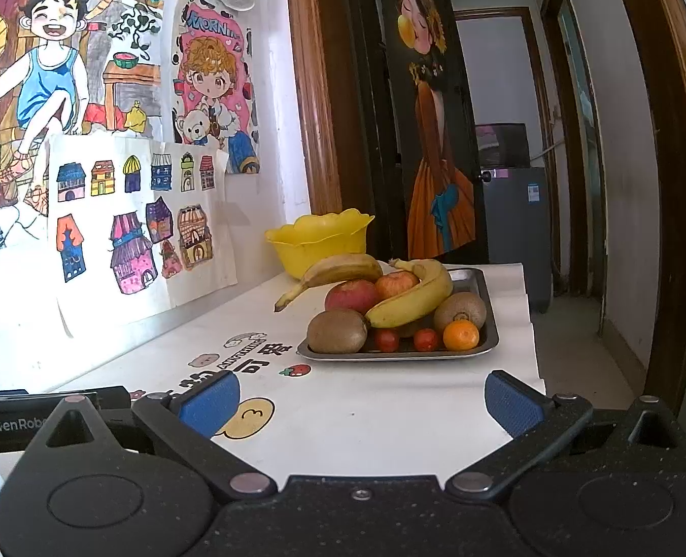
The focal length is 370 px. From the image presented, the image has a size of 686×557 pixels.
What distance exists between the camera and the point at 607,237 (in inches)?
57.47

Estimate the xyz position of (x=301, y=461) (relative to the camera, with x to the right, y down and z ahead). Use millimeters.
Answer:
(-29, 122, 232)

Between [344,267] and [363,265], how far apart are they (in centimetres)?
2.6

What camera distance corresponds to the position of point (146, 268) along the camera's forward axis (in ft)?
1.642

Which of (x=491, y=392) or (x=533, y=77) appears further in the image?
(x=533, y=77)

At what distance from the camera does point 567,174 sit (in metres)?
2.151

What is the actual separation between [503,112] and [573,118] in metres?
0.495

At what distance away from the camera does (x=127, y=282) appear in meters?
0.468

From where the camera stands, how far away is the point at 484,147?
2.219m

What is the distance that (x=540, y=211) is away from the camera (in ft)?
6.224

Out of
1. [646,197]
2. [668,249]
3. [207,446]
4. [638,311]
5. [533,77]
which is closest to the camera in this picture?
[207,446]

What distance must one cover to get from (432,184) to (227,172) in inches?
31.27

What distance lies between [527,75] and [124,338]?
2709 mm

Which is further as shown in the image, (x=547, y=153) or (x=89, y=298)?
(x=547, y=153)

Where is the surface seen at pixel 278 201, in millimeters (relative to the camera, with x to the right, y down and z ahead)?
(-149, -177, 862)

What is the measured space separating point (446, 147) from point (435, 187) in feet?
0.650

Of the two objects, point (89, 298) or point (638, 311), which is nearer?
point (89, 298)

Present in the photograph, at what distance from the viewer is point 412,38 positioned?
116.3 cm

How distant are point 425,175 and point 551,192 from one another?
1.484m

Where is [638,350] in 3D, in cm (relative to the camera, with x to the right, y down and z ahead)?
(110.6, 27.0, 109.4)

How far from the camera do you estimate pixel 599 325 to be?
1.559m

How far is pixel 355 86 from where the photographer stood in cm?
95.0

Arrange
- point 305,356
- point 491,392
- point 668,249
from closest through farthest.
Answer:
point 491,392, point 305,356, point 668,249
